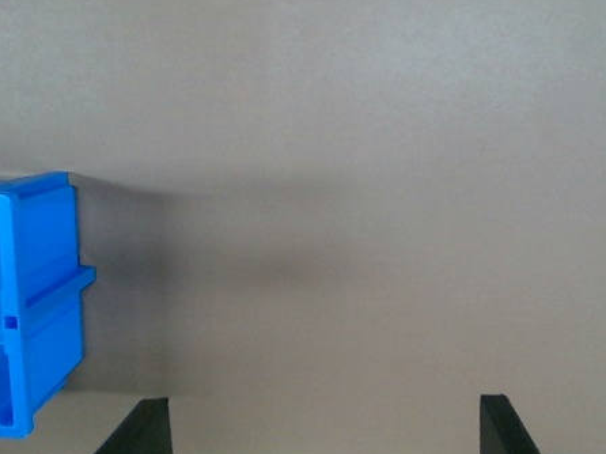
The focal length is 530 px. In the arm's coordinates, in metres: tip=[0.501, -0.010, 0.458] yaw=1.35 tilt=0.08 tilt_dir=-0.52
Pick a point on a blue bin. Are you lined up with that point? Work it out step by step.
Blue bin: at (6, 277)
Going straight down, the gripper lands at: (357, 186)
Offset right in the picture: about -0.321 m
Offset up in the picture: about -0.060 m
Picture right, in the arm's axes = (cos(yaw), sin(yaw)) = (cos(1.35), sin(1.35)) = (0.219, 0.976)
Picture up, in the arm's axes = (-sin(yaw), cos(yaw)) = (-0.976, 0.219)
Move = offset right * picture right + offset up * picture up = -0.321 * (0.219, 0.976) + (-0.060) * (-0.976, 0.219) = (-0.012, -0.326) m
Goal = tip + move = (0.501, -0.010) + (-0.012, -0.326) = (0.489, -0.336) m
Distance to move = sqrt((-0.012)^2 + (-0.326)^2) = 0.326 m
Lined up (within 0.02 m)? 0.326 >= 0.02, so no
